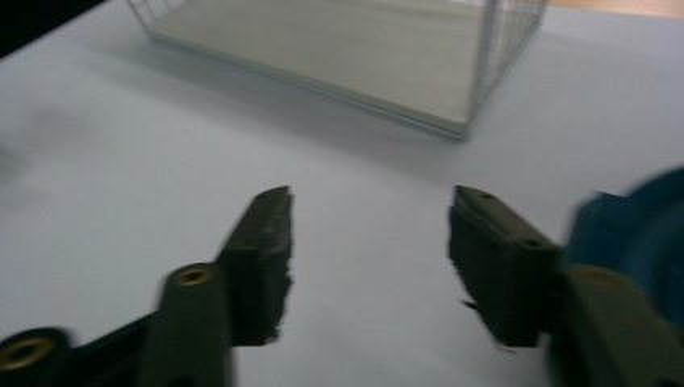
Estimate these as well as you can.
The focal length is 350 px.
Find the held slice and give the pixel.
Not in the image.
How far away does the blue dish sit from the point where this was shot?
12.3 cm.
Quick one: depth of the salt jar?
No salt jar in this image.
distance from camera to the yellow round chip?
Yellow round chip not visible.
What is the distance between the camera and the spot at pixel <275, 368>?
17.9 cm.
